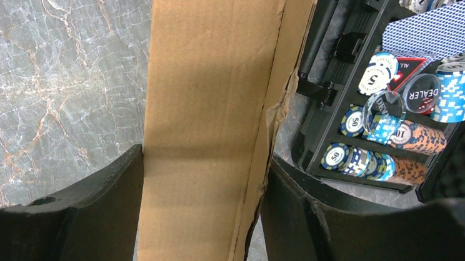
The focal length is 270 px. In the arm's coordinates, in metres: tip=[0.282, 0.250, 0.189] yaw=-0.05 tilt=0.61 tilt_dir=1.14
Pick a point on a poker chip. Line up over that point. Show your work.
Poker chip: pixel (350, 127)
Where the gripper would land: (200, 149)
Offset right in the picture ≈ 0.223 m
Offset up in the picture ≈ -0.052 m, after correcting for the viewing angle (in raw pixels, the point is above the landing spot)
Picture right, in the arm's axes = (cos(yaw), sin(yaw)) = (cos(-0.05), sin(-0.05)) = (0.999, -0.050)
Picture up, in the arm's axes = (-sin(yaw), cos(yaw)) = (0.050, 0.999)
Move = offset right × picture right + offset up × picture up = 0.223 × (0.999, -0.050) + (-0.052) × (0.050, 0.999) = (0.220, -0.063) m
Goal = tip + move = (0.282, 0.250) + (0.220, -0.063) = (0.502, 0.187) m
Length of the move = √(0.220² + (-0.063)²) = 0.229 m
Already lined up (within 0.02 m)? 0.229 ≥ 0.02, so no
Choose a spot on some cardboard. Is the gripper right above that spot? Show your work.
Cardboard: pixel (221, 83)
Where the gripper would land: (200, 149)
Offset right in the picture ≈ 0.008 m
Offset up in the picture ≈ 0.038 m
Picture right, in the arm's axes = (cos(yaw), sin(yaw)) = (cos(-0.05), sin(-0.05)) = (0.999, -0.050)
Picture up, in the arm's axes = (-sin(yaw), cos(yaw)) = (0.050, 0.999)
Move = offset right × picture right + offset up × picture up = 0.008 × (0.999, -0.050) + 0.038 × (0.050, 0.999) = (0.010, 0.038) m
Goal = tip + move = (0.282, 0.250) + (0.010, 0.038) = (0.292, 0.288) m
Length of the move = √(0.010² + 0.038²) = 0.039 m
Lined up (within 0.02 m)? 0.039 ≥ 0.02, so no
